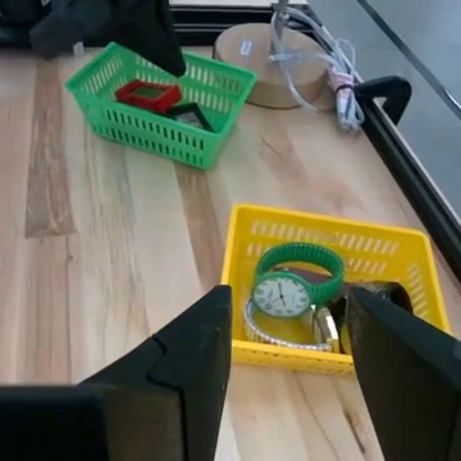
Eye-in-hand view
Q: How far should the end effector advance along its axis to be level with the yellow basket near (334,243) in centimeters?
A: 21.3 cm
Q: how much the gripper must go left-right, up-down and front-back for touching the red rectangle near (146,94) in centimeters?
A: left by 11.9 cm, then up by 4.0 cm, then forward by 35.2 cm
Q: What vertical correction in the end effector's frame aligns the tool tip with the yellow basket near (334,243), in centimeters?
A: down by 6.9 cm
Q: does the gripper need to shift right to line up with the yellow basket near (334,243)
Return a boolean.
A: true
